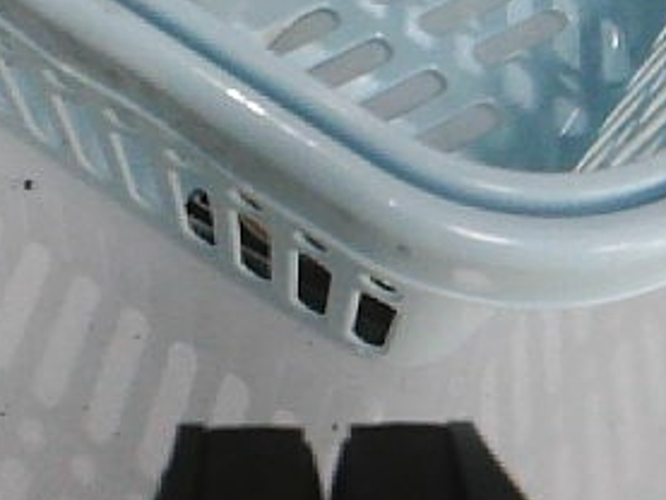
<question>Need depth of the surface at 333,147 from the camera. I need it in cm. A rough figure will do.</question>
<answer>19cm</answer>
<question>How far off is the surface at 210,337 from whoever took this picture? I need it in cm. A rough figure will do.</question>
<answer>37cm</answer>
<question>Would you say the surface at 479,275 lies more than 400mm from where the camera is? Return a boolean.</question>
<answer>false</answer>
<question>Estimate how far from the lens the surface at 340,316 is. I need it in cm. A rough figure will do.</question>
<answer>33cm</answer>
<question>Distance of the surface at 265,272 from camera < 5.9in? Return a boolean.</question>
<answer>false</answer>
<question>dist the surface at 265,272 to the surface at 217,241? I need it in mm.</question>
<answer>18mm</answer>
